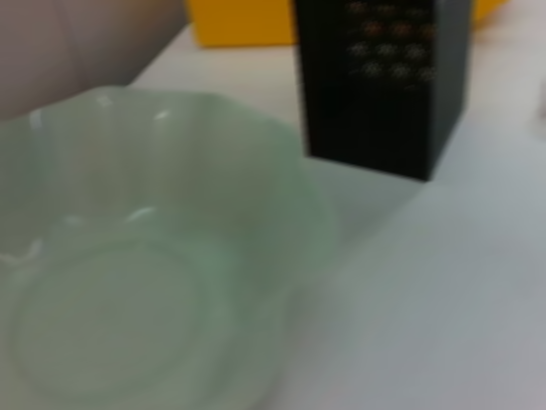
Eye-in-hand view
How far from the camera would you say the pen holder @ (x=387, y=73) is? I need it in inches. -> 13.8 inches
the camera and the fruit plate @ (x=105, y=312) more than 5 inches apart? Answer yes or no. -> yes
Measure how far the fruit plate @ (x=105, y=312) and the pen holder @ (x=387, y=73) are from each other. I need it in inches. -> 6.9 inches
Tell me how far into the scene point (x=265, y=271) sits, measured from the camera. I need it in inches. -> 13.5 inches
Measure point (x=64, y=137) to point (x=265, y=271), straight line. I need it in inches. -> 5.0 inches
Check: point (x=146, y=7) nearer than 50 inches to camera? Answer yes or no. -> yes
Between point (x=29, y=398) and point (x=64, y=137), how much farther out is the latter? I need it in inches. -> 2.3 inches
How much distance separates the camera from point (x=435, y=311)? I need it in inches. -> 12.9 inches
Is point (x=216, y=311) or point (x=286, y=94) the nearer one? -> point (x=216, y=311)
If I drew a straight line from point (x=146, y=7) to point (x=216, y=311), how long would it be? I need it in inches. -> 11.8 inches
